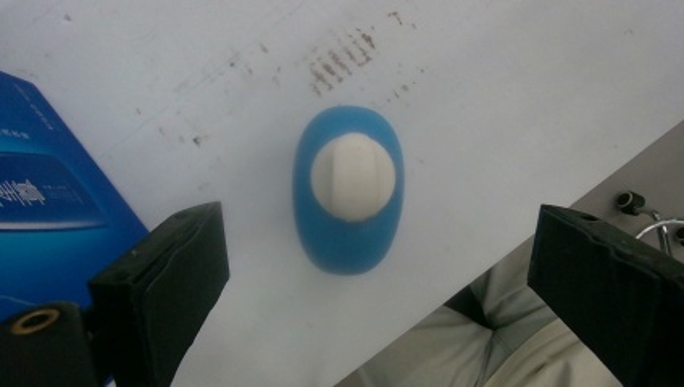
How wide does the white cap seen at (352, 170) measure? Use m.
About 0.032 meters, judging by the image.
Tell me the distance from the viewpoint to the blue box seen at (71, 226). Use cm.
The depth is 23.3 centimeters.
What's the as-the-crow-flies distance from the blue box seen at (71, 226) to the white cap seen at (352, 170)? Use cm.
That's roughly 21.5 centimeters.
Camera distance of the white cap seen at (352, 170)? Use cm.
About 12.7 centimeters from the camera.
